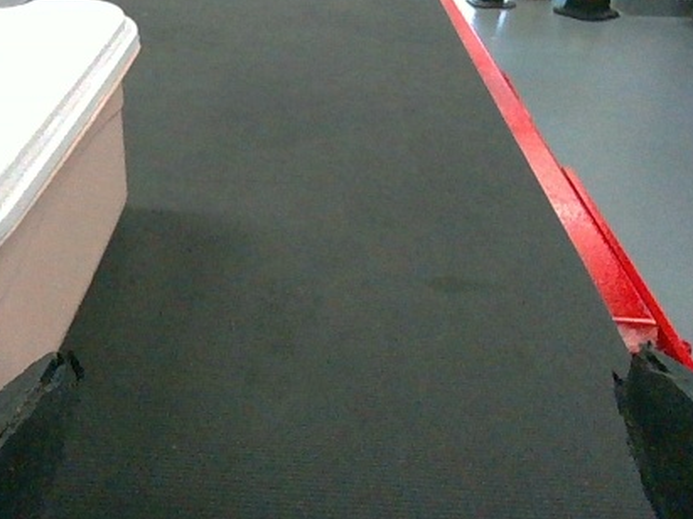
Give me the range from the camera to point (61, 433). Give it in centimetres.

9.7 cm

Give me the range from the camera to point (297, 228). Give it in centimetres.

54.5 cm

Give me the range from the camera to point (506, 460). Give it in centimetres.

37.0 cm

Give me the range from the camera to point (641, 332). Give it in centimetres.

46.1 cm

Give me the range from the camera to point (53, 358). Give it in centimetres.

9.7 cm

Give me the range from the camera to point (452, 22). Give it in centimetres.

107.2 cm

